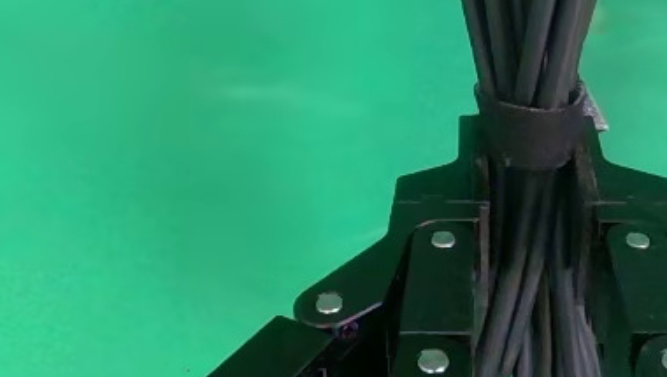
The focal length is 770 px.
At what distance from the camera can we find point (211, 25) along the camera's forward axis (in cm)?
24.6

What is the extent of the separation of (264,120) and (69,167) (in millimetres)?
72

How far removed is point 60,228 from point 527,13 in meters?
0.203

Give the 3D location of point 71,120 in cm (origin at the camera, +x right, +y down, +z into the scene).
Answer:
(-8.4, -2.3, 27.1)

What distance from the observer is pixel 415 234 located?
0.124 metres

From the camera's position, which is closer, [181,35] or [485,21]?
[485,21]

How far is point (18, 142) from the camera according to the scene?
0.917 feet

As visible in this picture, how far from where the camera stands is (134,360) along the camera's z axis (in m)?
0.294

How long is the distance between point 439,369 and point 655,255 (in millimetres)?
41

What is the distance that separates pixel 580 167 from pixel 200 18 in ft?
0.480

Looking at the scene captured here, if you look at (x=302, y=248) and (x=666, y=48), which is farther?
(x=302, y=248)

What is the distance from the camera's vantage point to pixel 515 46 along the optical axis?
5.35 inches

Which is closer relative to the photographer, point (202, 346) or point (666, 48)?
point (666, 48)

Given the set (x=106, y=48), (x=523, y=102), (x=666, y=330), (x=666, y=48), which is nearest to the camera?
(x=666, y=330)

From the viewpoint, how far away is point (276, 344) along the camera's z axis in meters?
0.105

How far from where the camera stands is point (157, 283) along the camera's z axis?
28.2cm

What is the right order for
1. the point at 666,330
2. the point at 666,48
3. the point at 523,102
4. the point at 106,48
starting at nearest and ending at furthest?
the point at 666,330, the point at 523,102, the point at 666,48, the point at 106,48

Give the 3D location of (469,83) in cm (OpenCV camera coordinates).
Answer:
(4.1, -3.2, 22.6)

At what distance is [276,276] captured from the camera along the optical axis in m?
0.267

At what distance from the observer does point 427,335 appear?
10.0 centimetres

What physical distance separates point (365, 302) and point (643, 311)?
0.127 feet

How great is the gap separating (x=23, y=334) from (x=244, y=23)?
14.5 cm

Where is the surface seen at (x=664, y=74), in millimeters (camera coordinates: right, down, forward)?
(95, -33, 207)
